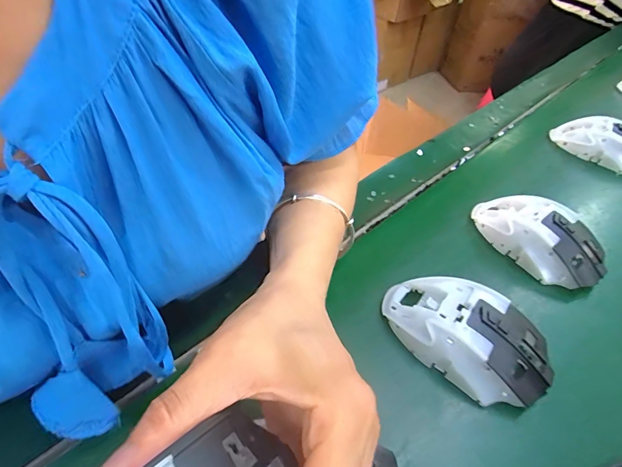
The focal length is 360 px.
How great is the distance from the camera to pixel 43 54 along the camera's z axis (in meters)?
0.13

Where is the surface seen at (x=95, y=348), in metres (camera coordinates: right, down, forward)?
(-0.114, 0.061, 0.196)

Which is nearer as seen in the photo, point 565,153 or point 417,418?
point 417,418

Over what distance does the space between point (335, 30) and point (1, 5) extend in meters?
0.14

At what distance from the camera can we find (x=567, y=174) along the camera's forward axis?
0.44m

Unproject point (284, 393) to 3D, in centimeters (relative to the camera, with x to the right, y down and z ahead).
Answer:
(-1.0, 6.0, 13.6)

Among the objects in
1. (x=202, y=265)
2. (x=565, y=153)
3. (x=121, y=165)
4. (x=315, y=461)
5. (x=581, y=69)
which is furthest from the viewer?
(x=581, y=69)

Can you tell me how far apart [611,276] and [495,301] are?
15.1 cm

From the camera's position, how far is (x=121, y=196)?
0.17 m

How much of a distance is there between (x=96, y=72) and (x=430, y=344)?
0.768ft

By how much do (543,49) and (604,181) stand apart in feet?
2.58

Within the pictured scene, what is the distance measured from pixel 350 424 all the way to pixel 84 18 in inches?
6.76

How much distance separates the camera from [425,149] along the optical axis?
17.53 inches

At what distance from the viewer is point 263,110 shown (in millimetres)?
196

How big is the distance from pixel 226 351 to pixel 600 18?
1.16 meters

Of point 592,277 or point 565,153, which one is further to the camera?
point 565,153

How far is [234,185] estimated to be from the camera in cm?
19.7

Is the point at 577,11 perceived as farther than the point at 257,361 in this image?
Yes

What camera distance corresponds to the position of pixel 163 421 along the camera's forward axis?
122mm

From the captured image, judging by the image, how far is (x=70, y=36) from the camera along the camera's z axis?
0.13m

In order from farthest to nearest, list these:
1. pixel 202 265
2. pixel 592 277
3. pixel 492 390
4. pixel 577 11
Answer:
pixel 577 11, pixel 592 277, pixel 492 390, pixel 202 265

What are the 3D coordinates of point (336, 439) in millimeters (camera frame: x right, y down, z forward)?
(9, 71, 126)

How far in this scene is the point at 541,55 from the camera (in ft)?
3.29
